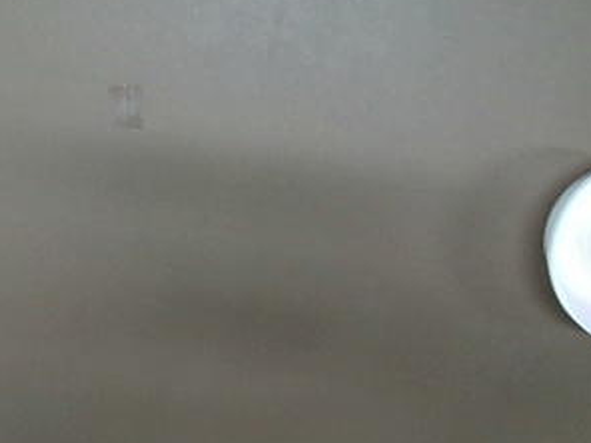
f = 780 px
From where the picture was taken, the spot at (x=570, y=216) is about 20 in away.
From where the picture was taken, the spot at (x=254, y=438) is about 21 in away.
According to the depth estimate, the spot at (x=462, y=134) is 20 in from the camera.
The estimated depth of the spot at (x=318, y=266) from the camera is 21 in.
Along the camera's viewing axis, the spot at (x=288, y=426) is 21 in out.
